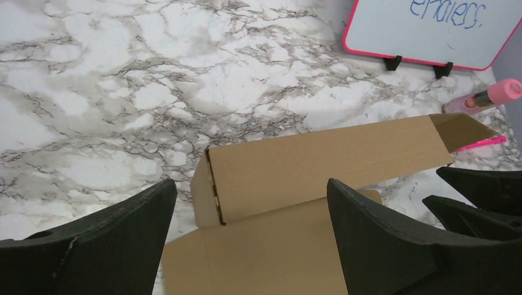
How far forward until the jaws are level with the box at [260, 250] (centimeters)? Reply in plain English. Along the tool axis, the box at [260, 250] sits beyond the tool tip by 5.6 centimeters.
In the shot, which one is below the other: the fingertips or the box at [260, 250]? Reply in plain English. In the shot, the box at [260, 250] is below the fingertips.
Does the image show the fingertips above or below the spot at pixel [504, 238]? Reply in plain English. In the image, the fingertips are above the spot at pixel [504, 238].
